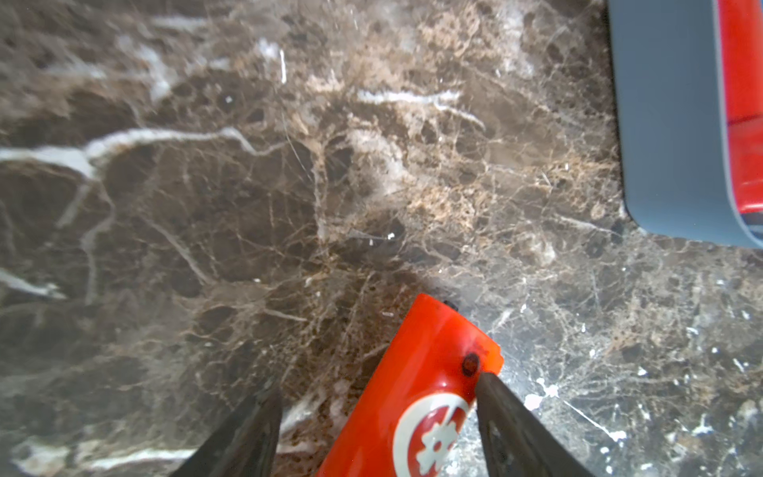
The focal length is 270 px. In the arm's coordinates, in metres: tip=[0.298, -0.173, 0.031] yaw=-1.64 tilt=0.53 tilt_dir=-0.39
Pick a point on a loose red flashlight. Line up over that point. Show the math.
Loose red flashlight: at (416, 372)
Spot straight below the gripper: (378, 389)
Error right in the picture ≈ 0.011 m
Error up in the picture ≈ 0.008 m
Picture right, in the arm's axes = (cos(yaw), sin(yaw)) = (cos(-1.64), sin(-1.64)) = (-0.069, -0.998)
Picture up, in the arm's axes = (-sin(yaw), cos(yaw)) = (0.998, -0.069)
Move = error right * picture right + error up * picture up = 0.011 * (-0.069, -0.998) + 0.008 * (0.998, -0.069) = (0.007, -0.012) m
Goal = tip + move = (0.298, -0.173) + (0.007, -0.012) = (0.305, -0.185) m
Length of the move = sqrt(0.007^2 + (-0.012)^2) = 0.014 m
Already lined up (within 0.02 m)? 0.014 < 0.02, so yes
